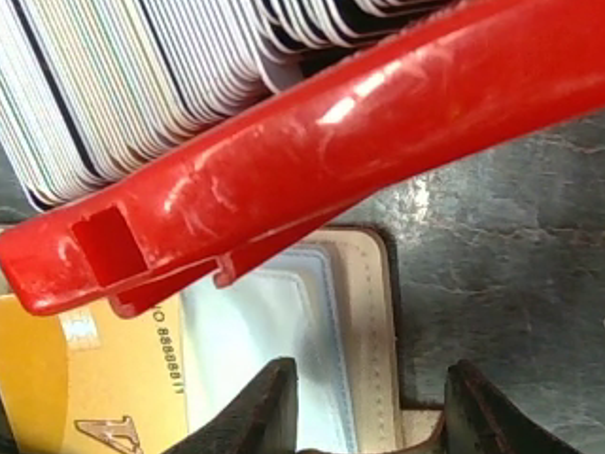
<question>Give the depth of pixel column 86, row 165 relative to the camera.
1: 6.7 cm
2: 10.3 cm</question>
<answer>2</answer>
<question>From this vantage point, how far off is pixel column 27, row 405?
1: 11.2 cm
2: 18.9 cm
3: 31.7 cm</question>
<answer>2</answer>
<question>I'd like the distance from the camera to pixel column 239, row 180.
1: 6.4 cm
2: 12.8 cm</question>
<answer>1</answer>
<question>Seen from the camera, which is farther off, pixel column 246, row 120 or pixel column 358, row 292?
1: pixel column 246, row 120
2: pixel column 358, row 292</question>
<answer>2</answer>
<question>Pixel column 484, row 392 further away than pixel column 337, row 235?
1: Yes
2: No</question>
<answer>2</answer>
<question>Based on this photo, what's the distance between pixel column 358, row 292 and pixel column 246, row 120?
1: 42.7 cm
2: 25.8 cm
3: 15.6 cm
4: 9.4 cm</question>
<answer>4</answer>
